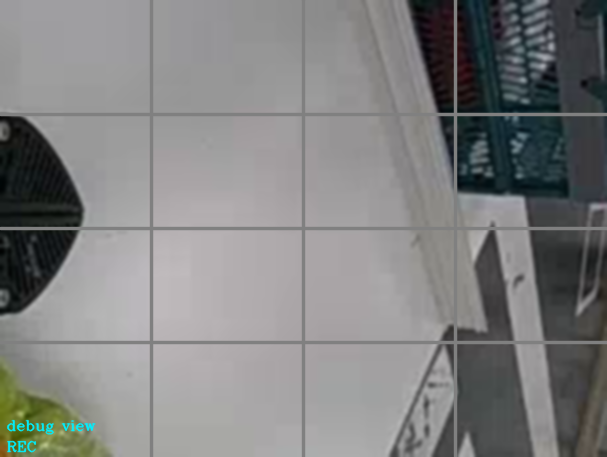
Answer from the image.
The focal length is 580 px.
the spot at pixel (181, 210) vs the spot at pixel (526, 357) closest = The spot at pixel (181, 210).
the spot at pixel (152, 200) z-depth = 29 cm.
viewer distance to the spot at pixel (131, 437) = 29 cm.
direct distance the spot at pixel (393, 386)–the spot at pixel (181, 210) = 32 cm.
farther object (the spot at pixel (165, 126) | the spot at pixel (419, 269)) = The spot at pixel (419, 269).
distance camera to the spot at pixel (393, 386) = 55 cm.
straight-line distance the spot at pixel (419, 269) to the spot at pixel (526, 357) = 393 cm.
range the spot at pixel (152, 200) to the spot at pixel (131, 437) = 12 cm.
